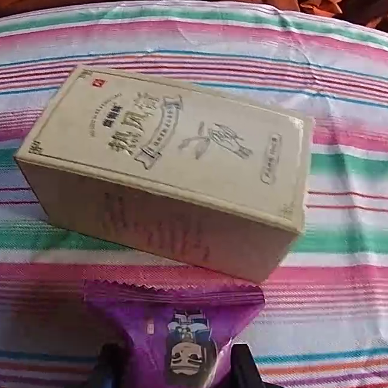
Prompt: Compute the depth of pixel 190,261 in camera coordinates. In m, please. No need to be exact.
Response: 0.14m

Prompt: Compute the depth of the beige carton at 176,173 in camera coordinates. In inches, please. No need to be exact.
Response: 4in

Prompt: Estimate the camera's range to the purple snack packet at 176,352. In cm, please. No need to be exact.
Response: 9cm

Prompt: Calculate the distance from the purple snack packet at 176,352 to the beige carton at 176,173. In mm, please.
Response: 53mm

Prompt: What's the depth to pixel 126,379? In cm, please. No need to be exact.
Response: 9cm

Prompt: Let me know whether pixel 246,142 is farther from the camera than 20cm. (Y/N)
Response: N

